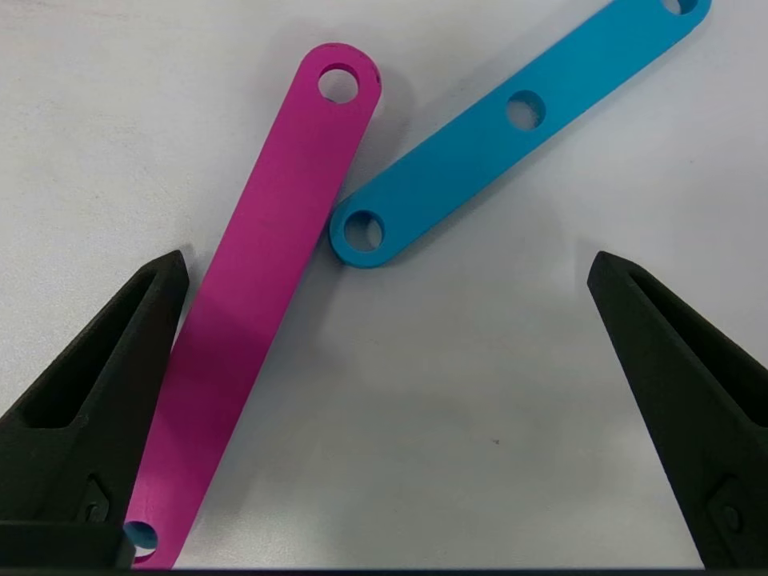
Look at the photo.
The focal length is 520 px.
To crop the pink plastic strip located at 279,217 out of this picture while leaving the blue strip located at 475,149 in, which edge, right or left, should the crop come from?
Left.
To pass between the blue strip located at 475,149 and the pink plastic strip located at 279,217 without going around either, which side of the blue strip located at 475,149 should the fingers skim past, right or left?
Left.
